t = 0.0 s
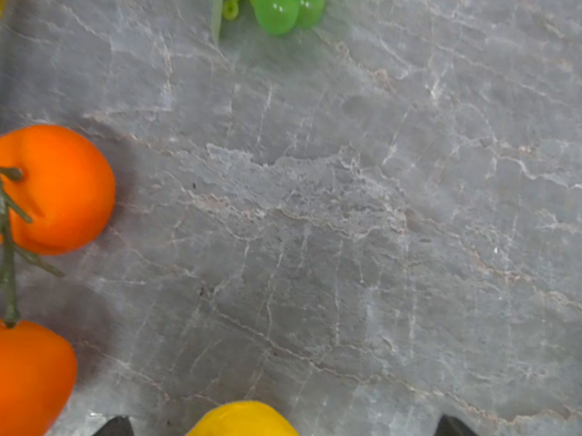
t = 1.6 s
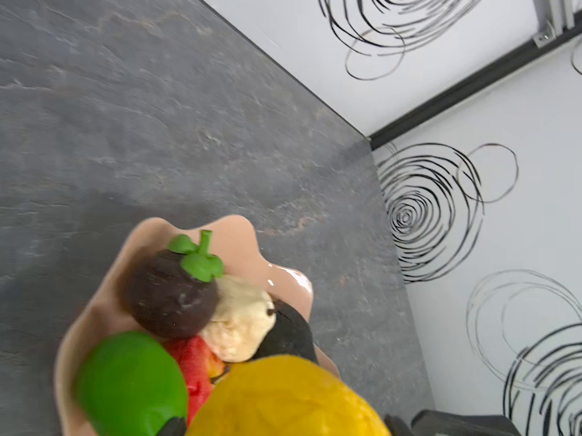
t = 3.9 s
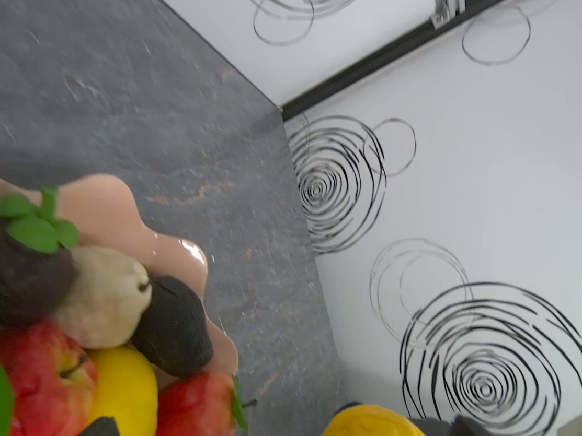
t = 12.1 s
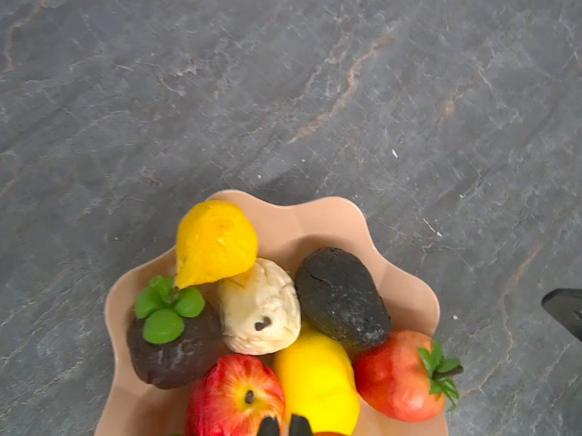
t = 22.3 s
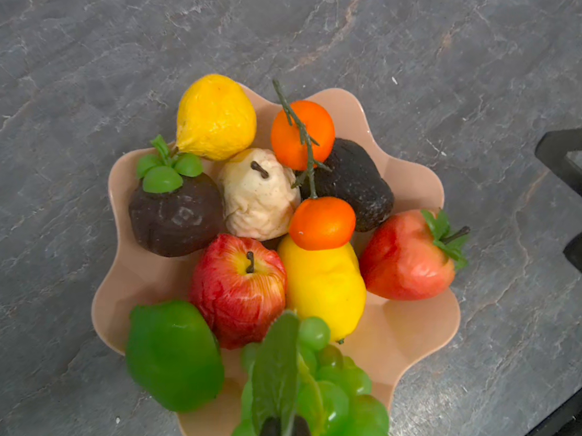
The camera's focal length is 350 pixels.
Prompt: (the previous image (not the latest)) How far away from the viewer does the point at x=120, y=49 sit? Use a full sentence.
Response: The point at x=120, y=49 has a depth from the camera of 341 millimetres.

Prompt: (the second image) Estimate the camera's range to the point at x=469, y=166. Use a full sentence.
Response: Seen from the camera, the point at x=469, y=166 lies at a depth of 783 millimetres.

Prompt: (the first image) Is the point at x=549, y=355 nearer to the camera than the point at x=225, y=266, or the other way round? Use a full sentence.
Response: Checking the point at x=225, y=266 against the point at x=549, y=355, the one with less depth is the point at x=225, y=266.

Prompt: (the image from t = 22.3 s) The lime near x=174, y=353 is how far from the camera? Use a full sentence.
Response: Measured from the camera, the lime near x=174, y=353 is 188 millimetres away.

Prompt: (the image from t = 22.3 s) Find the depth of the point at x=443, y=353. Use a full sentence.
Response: Looking through the camera, the point at x=443, y=353 is about 300 millimetres away.

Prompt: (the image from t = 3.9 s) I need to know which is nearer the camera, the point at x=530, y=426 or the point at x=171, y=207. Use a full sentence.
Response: Looking at the point at x=530, y=426 and the point at x=171, y=207, the camera sits closer to the point at x=171, y=207.

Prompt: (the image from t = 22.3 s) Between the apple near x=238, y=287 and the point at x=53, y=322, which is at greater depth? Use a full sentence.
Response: Comparing the apple near x=238, y=287 with the point at x=53, y=322, the object at greater depth is the point at x=53, y=322.

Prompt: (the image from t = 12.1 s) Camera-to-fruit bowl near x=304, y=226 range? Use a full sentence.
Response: The fruit bowl near x=304, y=226 is at a depth of 289 millimetres.

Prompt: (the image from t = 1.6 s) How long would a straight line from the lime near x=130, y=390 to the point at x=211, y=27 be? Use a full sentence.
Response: The lime near x=130, y=390 and the point at x=211, y=27 sit about 493 millimetres from each other.

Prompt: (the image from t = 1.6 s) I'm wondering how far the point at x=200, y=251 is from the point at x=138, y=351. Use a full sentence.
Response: The estimated distance from the point at x=200, y=251 to the point at x=138, y=351 is 76 millimetres.

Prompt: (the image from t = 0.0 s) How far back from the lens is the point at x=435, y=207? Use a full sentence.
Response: Along the camera's viewing axis, the point at x=435, y=207 is 171 millimetres out.

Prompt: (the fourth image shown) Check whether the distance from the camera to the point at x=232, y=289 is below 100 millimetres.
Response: no

